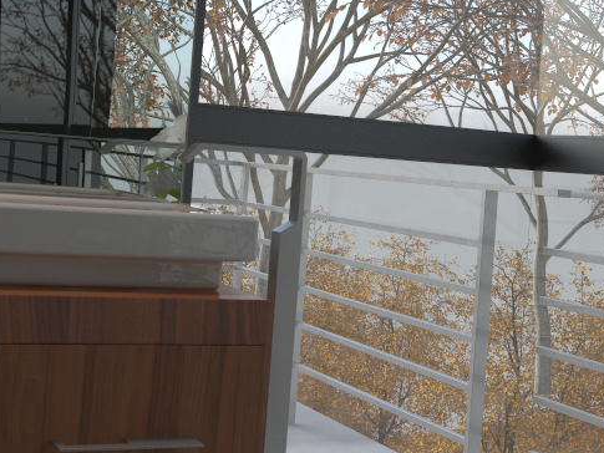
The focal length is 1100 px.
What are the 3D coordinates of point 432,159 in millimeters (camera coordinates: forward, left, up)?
(2796, -324, 168)

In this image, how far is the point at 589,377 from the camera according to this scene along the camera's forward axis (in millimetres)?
51909

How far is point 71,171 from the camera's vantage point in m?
2.34

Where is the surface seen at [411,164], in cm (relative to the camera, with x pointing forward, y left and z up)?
(535, -52, 30)

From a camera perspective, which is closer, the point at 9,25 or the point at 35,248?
the point at 35,248

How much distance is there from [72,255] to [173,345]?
240 millimetres

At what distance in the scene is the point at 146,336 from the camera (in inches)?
77.0

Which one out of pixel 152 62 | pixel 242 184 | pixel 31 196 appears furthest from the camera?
pixel 242 184

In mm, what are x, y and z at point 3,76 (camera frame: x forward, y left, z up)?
(2229, 619, 309)

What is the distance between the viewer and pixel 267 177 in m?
5.02

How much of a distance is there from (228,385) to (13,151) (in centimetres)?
69

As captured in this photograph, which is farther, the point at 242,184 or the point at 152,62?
the point at 242,184

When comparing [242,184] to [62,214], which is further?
[242,184]

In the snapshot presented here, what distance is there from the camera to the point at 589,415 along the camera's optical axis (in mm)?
7407

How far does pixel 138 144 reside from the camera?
2.40 meters

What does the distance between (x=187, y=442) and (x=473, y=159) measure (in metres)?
1.22

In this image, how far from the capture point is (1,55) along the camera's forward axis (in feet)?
7.30

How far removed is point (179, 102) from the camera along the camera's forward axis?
2439mm

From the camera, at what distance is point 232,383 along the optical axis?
2.04 meters

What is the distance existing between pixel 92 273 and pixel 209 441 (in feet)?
1.21

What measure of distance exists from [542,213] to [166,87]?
32.1 metres

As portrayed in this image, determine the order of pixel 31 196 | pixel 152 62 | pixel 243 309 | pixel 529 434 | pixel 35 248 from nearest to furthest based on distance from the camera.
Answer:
pixel 35 248, pixel 243 309, pixel 31 196, pixel 152 62, pixel 529 434

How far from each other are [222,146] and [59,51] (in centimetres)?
42
